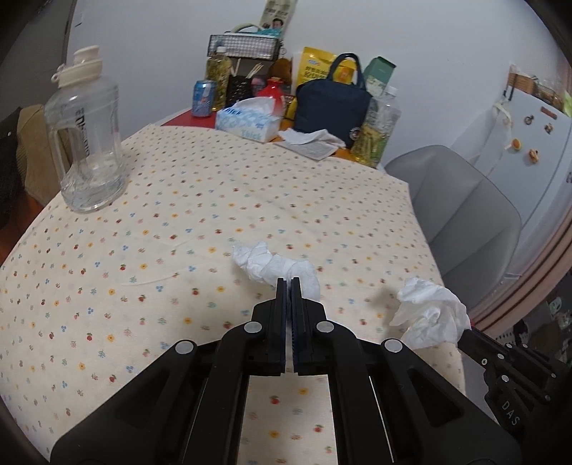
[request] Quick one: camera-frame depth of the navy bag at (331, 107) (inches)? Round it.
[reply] 21
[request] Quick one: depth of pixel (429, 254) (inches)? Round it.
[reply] 13
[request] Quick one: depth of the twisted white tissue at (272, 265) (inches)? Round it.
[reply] 6
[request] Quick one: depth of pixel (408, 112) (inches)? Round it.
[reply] 31
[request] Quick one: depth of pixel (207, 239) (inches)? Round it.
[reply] 10
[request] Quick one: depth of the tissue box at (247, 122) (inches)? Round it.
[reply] 18
